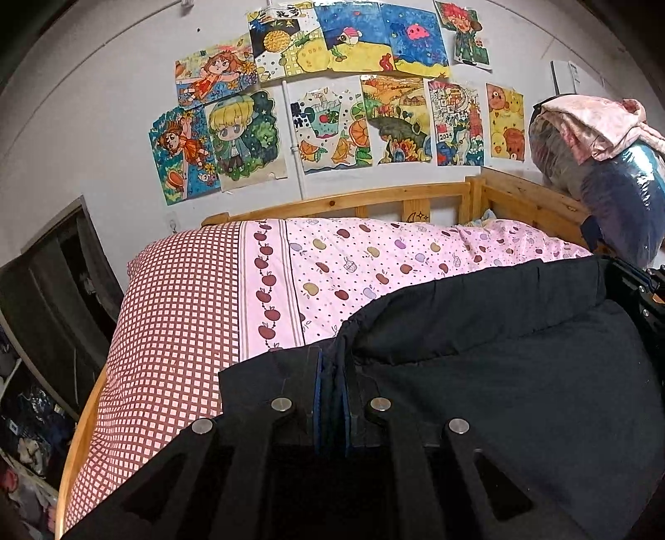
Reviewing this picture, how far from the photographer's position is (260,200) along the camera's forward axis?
2.872ft

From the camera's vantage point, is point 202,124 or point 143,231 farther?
point 143,231

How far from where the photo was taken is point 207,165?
2.538ft

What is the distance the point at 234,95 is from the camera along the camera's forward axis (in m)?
0.651

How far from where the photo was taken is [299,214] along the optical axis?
87.0cm

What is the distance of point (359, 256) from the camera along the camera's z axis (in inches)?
14.95

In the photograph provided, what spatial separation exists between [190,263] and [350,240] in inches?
9.39

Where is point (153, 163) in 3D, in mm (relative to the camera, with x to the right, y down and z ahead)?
(-664, -478, 723)

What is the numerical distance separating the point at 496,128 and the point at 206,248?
3.944 feet

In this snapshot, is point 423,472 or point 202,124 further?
point 202,124

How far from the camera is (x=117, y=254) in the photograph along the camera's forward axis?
883mm

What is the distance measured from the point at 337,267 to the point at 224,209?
2.300 feet

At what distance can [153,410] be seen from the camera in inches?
7.01

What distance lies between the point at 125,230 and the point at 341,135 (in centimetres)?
96.7

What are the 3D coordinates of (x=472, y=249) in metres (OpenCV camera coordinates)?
(0.262, -0.071, 0.412)

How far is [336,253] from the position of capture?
0.372m
